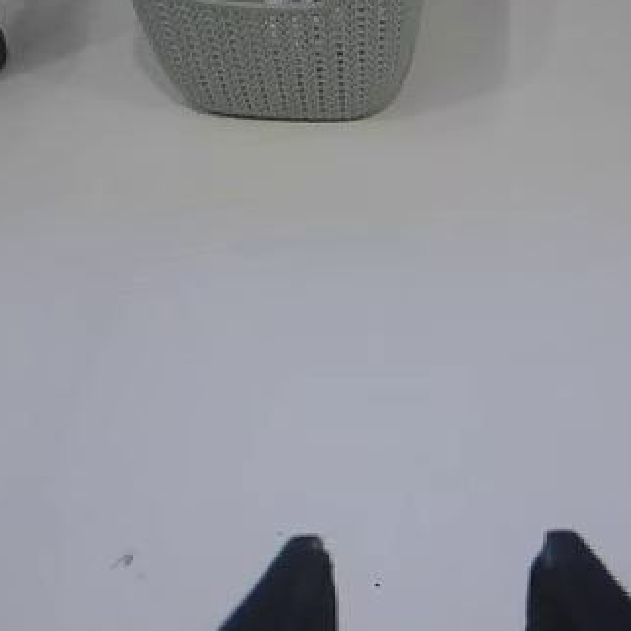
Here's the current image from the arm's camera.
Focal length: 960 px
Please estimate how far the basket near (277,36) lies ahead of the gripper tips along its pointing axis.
The gripper's remaining advance to be level with the basket near (277,36) is 396mm.
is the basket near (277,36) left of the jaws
yes
